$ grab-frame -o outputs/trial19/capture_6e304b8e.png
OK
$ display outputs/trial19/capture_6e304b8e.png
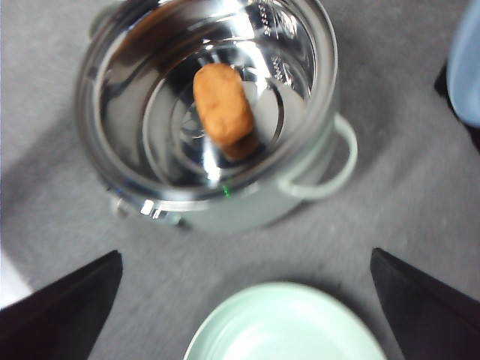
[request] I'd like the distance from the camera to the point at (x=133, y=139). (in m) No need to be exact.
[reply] 0.35 m.
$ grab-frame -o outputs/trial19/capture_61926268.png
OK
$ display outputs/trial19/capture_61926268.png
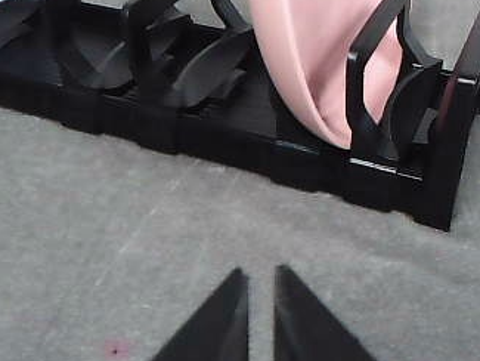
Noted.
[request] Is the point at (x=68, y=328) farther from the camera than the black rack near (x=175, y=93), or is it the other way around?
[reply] The black rack near (x=175, y=93).
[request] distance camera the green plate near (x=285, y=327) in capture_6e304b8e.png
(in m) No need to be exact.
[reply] 0.34 m.
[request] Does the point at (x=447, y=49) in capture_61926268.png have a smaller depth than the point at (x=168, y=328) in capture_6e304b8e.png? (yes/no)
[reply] No.
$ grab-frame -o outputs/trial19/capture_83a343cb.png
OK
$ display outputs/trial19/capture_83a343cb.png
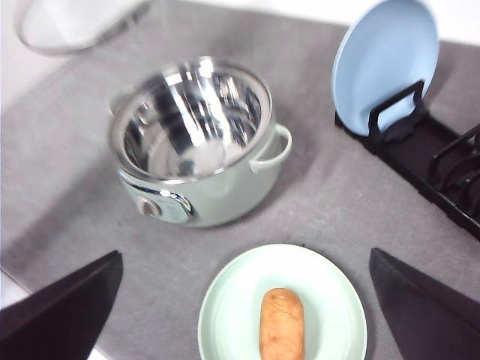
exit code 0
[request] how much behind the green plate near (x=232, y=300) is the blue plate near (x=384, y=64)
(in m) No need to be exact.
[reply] 0.08 m.
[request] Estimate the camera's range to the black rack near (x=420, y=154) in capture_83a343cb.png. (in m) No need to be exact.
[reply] 0.53 m.
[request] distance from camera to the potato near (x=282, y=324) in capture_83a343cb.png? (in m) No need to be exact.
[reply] 0.38 m.
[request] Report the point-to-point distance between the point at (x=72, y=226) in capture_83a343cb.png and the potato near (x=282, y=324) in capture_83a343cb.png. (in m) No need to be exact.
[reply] 0.39 m.
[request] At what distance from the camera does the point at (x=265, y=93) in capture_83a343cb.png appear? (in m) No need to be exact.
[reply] 0.48 m.
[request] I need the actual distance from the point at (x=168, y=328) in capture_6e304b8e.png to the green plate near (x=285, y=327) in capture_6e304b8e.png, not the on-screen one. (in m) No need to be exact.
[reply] 0.13 m.
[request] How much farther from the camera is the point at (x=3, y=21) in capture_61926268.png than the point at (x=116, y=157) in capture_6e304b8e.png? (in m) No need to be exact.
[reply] 0.15 m.
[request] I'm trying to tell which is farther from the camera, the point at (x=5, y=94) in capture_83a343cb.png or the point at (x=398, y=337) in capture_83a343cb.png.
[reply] The point at (x=5, y=94) in capture_83a343cb.png.
